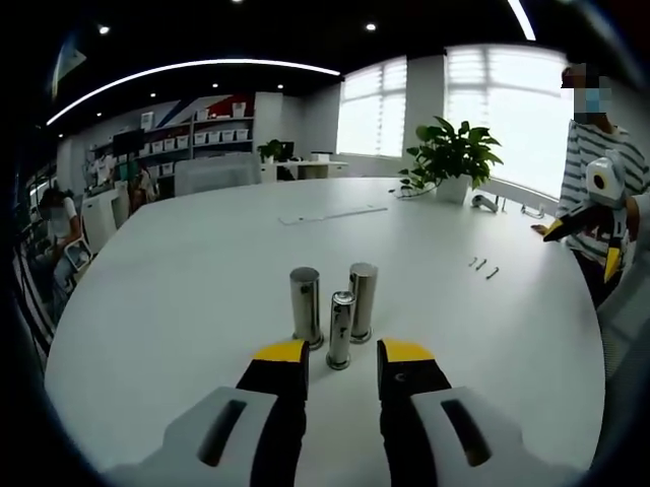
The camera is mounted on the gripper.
Operator: What's the depth of the spot at (401, 149) in this frame (centimetres)? Roughly is fine. Reply in plain English.
Robot: Measured from the camera, the spot at (401, 149) is 275 cm away.
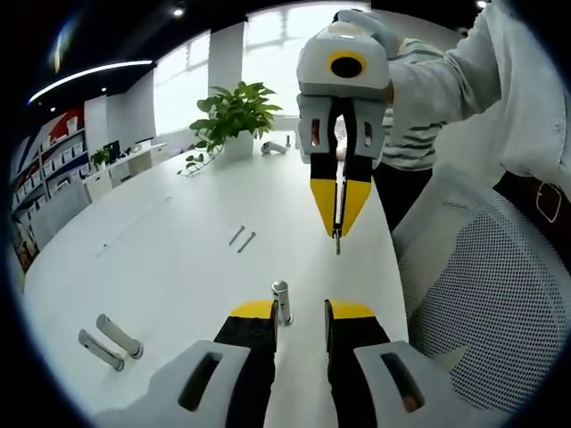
Operator: What's the depth of the spot at (386, 105) in this frame (centimetres)? Roughly is fine. Reply in plain English.
Robot: Measured from the camera, the spot at (386, 105) is 14 cm away.
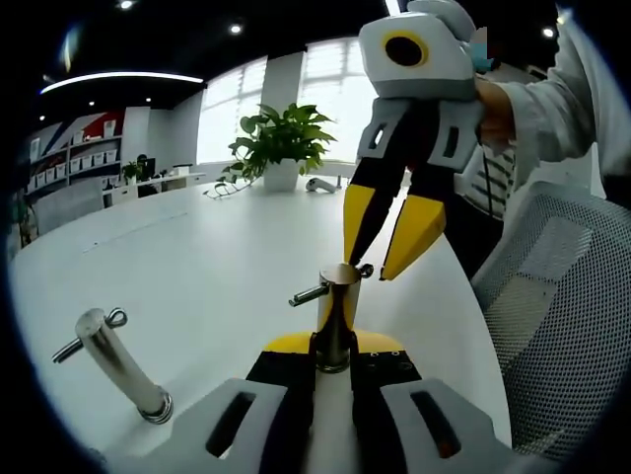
Operator: What's the depth of the spot at (390, 324) in this frame (centimetres)? Roughly is fine. Reply in plain English.
Robot: Measured from the camera, the spot at (390, 324) is 15 cm away.
